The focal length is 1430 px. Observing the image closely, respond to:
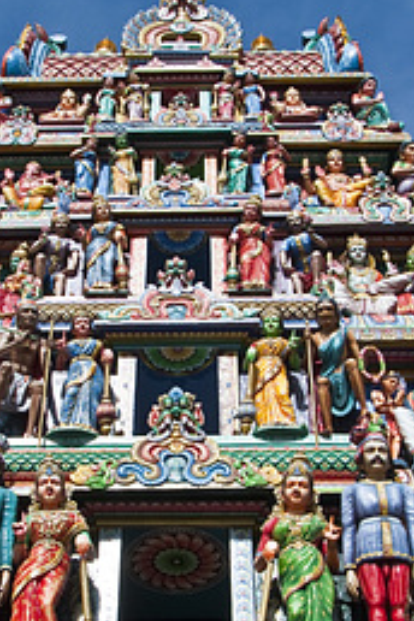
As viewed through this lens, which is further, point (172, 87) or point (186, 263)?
point (172, 87)

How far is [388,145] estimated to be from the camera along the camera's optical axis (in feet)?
71.0

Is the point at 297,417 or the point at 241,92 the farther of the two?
the point at 241,92

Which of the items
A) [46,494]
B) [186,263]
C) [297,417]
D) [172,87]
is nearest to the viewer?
[46,494]

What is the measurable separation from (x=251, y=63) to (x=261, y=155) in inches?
136

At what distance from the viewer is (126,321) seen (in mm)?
17342

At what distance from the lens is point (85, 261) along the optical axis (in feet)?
61.9

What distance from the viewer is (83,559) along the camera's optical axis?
512 inches

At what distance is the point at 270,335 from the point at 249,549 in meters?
4.03

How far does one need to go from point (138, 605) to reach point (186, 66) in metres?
11.0

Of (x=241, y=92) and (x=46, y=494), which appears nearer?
(x=46, y=494)

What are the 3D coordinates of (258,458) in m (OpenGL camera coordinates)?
(0.55, -1.58, -15.24)

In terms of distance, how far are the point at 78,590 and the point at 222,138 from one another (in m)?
10.0

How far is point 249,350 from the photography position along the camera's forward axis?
55.6 feet

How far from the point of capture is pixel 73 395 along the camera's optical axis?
632 inches

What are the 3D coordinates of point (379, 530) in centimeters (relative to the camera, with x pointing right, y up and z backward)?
(158, -202, -1312)

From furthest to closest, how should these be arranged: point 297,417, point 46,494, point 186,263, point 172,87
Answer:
point 172,87 → point 186,263 → point 297,417 → point 46,494

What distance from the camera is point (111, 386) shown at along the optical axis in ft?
55.2

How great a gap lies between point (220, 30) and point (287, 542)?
14.2 metres

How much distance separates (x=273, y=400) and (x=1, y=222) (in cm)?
567

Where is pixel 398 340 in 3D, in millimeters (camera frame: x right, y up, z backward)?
(2310, -367, -17389)

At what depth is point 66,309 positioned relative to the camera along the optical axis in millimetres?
17685

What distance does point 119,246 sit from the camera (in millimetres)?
19127
